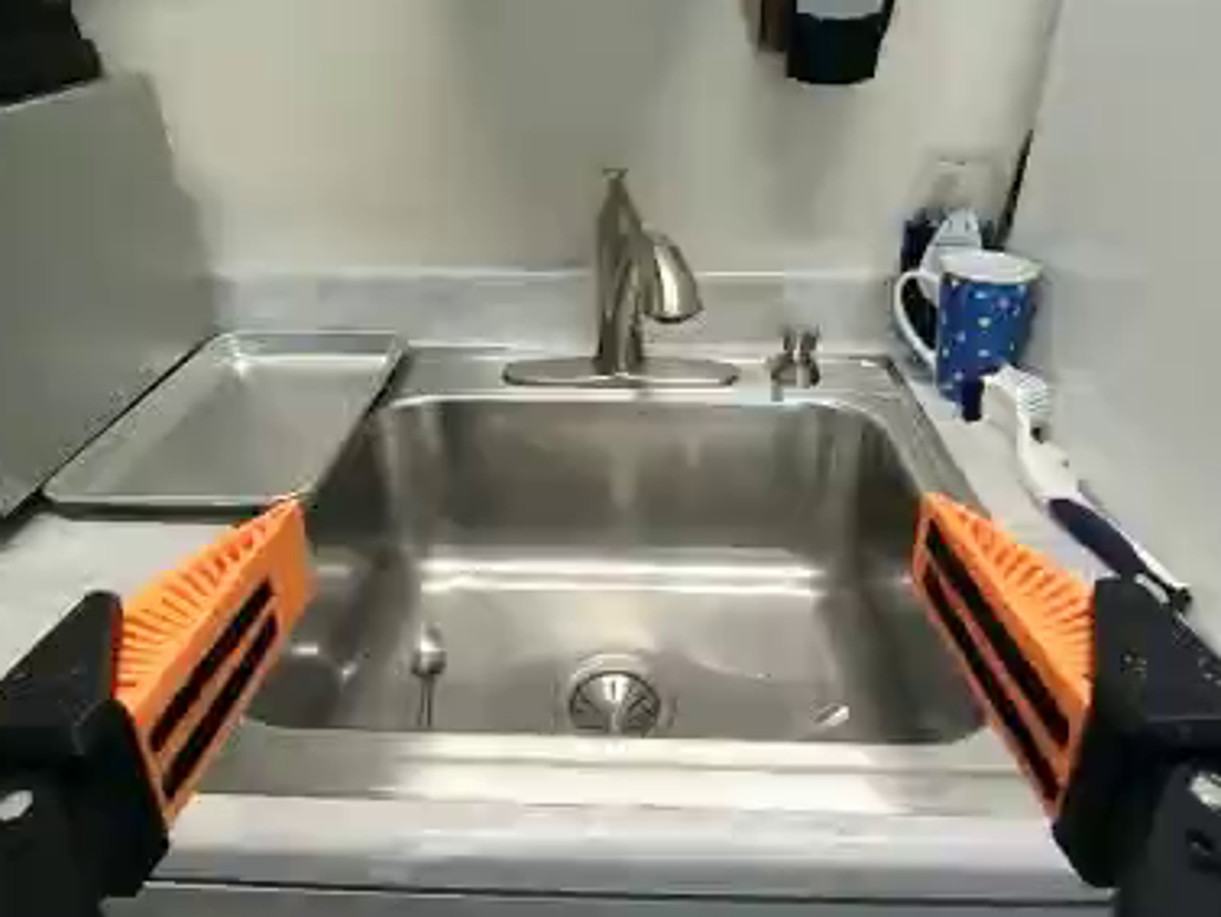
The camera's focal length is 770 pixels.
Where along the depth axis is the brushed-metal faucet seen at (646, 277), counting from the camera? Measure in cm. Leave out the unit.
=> 62.9
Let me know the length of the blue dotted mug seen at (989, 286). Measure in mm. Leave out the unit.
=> 130
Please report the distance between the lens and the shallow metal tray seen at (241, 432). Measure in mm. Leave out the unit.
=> 774
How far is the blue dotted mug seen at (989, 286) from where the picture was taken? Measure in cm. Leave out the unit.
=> 73.8
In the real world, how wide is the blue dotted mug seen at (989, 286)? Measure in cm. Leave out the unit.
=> 8.3
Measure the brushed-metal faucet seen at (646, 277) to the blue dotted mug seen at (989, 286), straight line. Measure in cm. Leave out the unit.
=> 35.1
